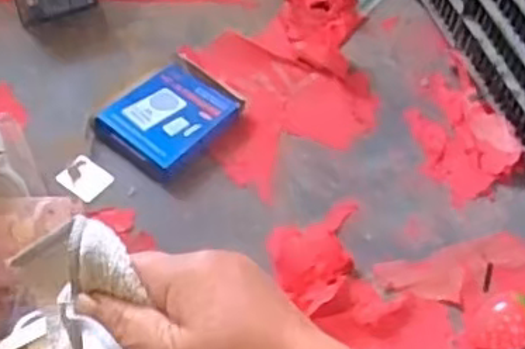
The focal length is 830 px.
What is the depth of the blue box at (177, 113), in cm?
100.0
